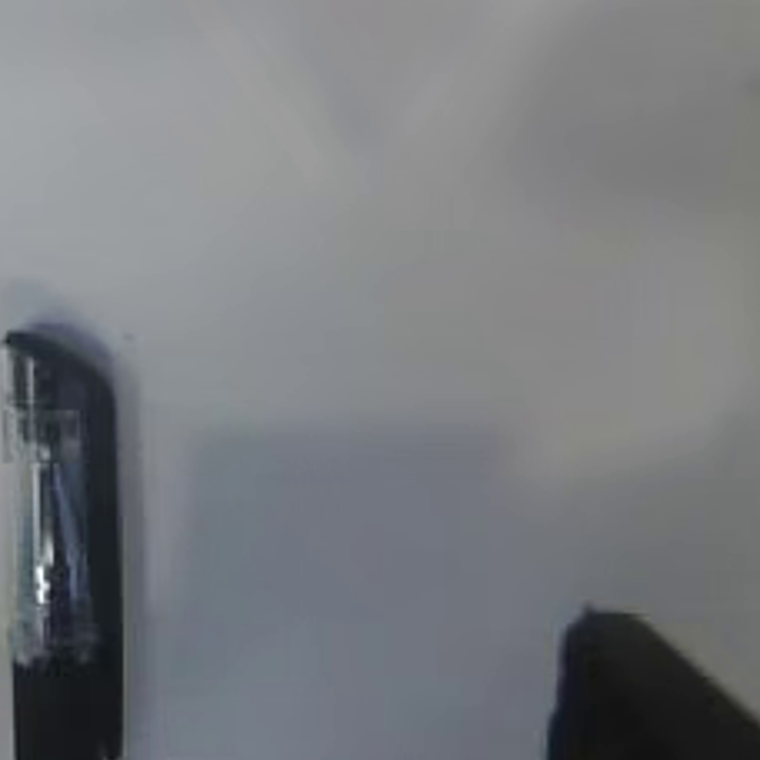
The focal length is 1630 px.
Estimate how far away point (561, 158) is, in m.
0.20
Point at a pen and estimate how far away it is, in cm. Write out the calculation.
Location: (61, 625)
Edges: (13, 746), (120, 743)
Apparent size = sqrt((120 - 13)**2 + (746 - 743)**2) = 107 px
Real size ~ 1.3 cm
Distance from the camera = focal length * real size / apparent size = 1630 * 1.3 / 107 = 19.8 cm
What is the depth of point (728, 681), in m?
0.21
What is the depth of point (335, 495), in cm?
19.8
